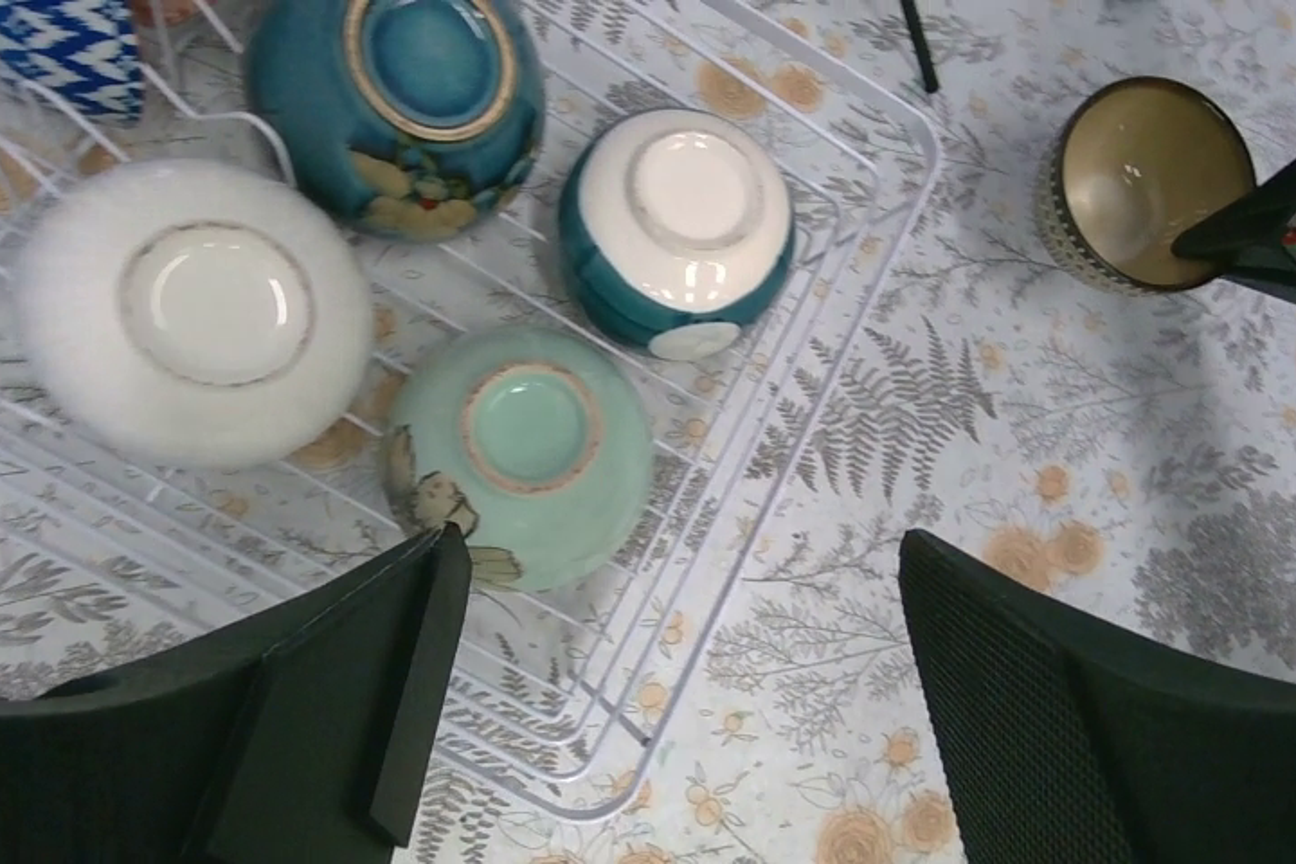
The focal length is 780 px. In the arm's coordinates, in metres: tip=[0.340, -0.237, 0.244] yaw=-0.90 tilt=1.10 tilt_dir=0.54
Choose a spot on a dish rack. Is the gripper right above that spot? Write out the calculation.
Dish rack: at (189, 548)
Where the gripper would land: (572, 573)
Gap right in the image ≈ -0.160 m
Gap up in the image ≈ 0.011 m
Image right, in the arm's axes = (cos(yaw), sin(yaw)) = (cos(-0.90), sin(-0.90)) = (0.622, -0.783)
Image up, in the arm's axes = (-sin(yaw), cos(yaw)) = (0.783, 0.622)
Move = gap right * image right + gap up * image up = -0.160 * (0.622, -0.783) + 0.011 * (0.783, 0.622) = (-0.091, 0.132) m
Goal = tip + move = (0.340, -0.237) + (-0.091, 0.132) = (0.249, -0.105) m
Distance to move = sqrt((-0.091)^2 + 0.132^2) = 0.160 m
Lined up (within 0.02 m)? 0.160 >= 0.02, so no
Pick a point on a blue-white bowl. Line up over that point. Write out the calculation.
Blue-white bowl: at (677, 238)
Where the gripper would land: (572, 573)
Gap right in the image ≈ 0.034 m
Gap up in the image ≈ 0.134 m
Image right, in the arm's axes = (cos(yaw), sin(yaw)) = (cos(-0.90), sin(-0.90)) = (0.622, -0.783)
Image up, in the arm's axes = (-sin(yaw), cos(yaw)) = (0.783, 0.622)
Move = gap right * image right + gap up * image up = 0.034 * (0.622, -0.783) + 0.134 * (0.783, 0.622) = (0.126, 0.057) m
Goal = tip + move = (0.340, -0.237) + (0.126, 0.057) = (0.466, -0.180) m
Distance to move = sqrt(0.126^2 + 0.057^2) = 0.138 m
Already lined up (within 0.02 m)? 0.138 >= 0.02, so no
